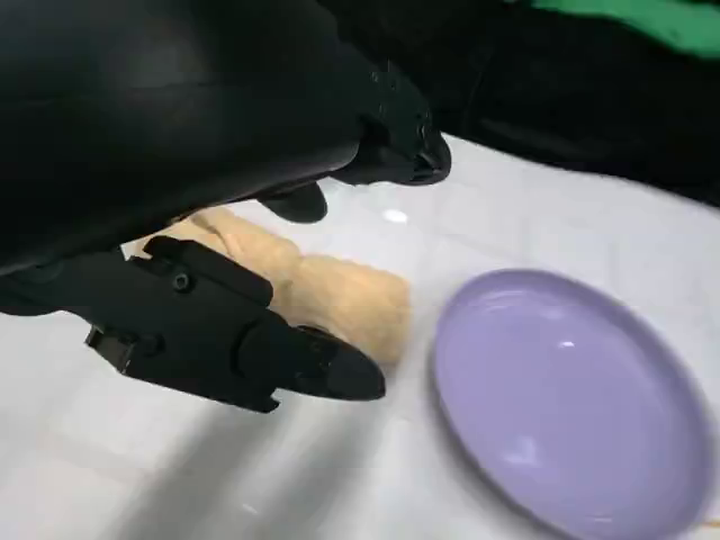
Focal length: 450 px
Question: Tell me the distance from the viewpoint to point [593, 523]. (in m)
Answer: 0.253

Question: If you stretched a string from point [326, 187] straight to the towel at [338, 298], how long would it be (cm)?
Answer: 18.2

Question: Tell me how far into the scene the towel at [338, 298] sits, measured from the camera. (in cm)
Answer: 27.9

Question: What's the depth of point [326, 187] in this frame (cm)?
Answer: 43.0

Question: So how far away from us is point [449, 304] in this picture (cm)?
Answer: 31.9

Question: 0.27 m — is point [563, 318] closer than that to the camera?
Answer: no

